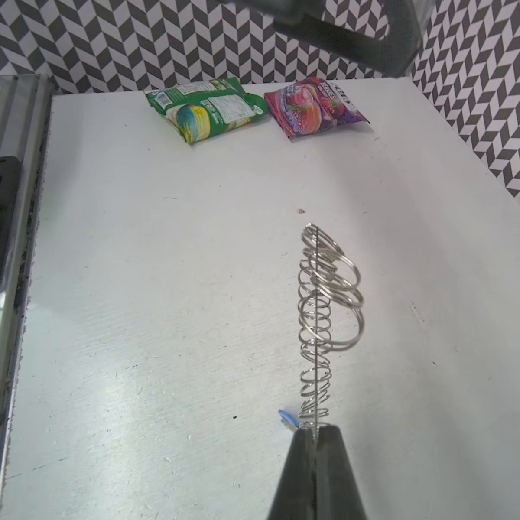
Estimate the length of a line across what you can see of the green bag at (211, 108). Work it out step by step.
Actual size ≈ 16.5 cm
Edge pixels: (166, 118), (262, 97)
Apparent size = √((262 − 166)² + (118 − 97)²) = 98 px
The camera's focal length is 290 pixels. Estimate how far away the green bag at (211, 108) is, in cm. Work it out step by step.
Depth = focal length × actual size ÷ apparent size = 290 × 16.5 ÷ 98 = 48.8 cm
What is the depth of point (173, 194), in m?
0.399
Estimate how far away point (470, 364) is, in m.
0.330
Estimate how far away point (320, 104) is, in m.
0.505
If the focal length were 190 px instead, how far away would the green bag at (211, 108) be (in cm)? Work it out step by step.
Depth = focal length × actual size ÷ apparent size = 190 × 16.5 ÷ 98 = 32.0 cm
